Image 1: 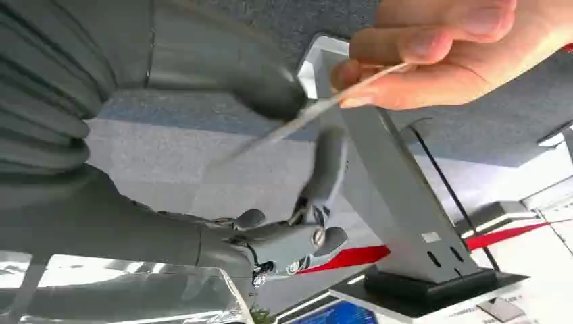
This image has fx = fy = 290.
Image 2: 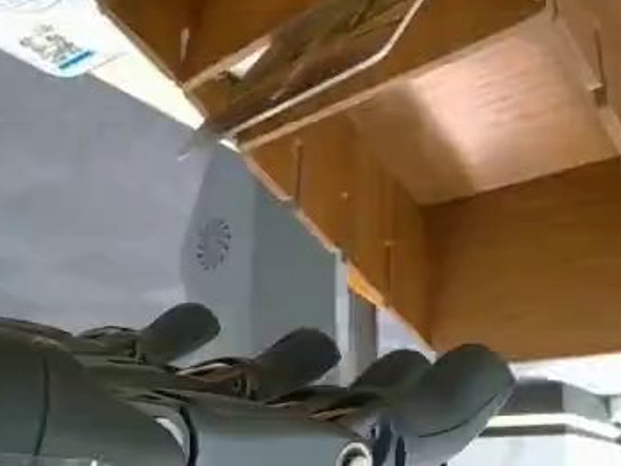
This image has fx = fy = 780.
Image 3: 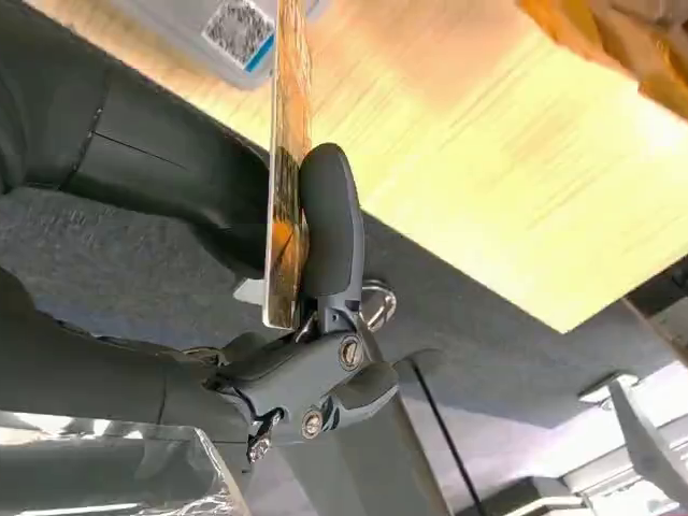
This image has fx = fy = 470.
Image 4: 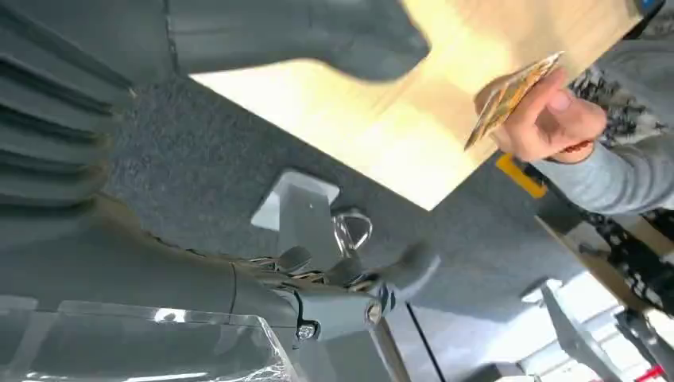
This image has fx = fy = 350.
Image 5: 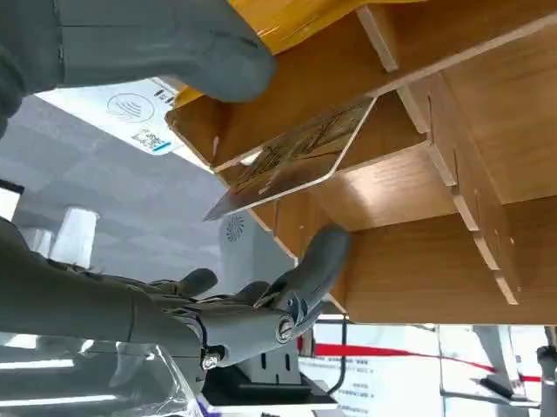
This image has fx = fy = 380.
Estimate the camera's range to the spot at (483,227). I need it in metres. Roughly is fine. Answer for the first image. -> 4.3 meters
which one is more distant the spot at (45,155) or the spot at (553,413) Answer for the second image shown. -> the spot at (553,413)
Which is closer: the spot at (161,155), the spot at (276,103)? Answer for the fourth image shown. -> the spot at (276,103)
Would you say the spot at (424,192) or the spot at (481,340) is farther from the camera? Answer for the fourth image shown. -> the spot at (481,340)
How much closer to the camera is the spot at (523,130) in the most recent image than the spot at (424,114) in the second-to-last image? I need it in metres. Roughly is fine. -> 0.3 meters
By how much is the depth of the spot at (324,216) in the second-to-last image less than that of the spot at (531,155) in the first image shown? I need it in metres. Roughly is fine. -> 1.7 meters
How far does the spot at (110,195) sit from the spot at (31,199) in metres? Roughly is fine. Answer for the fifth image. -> 0.8 meters
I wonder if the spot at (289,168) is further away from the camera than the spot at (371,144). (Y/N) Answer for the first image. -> Y
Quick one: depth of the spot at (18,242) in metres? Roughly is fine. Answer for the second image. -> 3.0 meters
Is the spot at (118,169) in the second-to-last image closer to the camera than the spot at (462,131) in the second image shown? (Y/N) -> N
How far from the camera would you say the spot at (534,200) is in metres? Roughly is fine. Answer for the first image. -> 4.4 meters
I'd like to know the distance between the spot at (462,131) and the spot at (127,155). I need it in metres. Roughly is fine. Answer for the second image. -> 2.0 meters
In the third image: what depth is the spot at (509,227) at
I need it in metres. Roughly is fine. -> 0.4 meters
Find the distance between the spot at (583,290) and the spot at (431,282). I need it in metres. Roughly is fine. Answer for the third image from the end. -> 1.3 meters
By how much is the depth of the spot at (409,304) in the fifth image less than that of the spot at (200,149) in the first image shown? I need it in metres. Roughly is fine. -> 1.4 meters
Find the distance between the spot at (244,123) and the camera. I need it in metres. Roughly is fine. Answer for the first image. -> 1.5 meters
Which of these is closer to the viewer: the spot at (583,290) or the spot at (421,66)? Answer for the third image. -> the spot at (421,66)
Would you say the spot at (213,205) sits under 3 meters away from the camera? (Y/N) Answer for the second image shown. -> Y
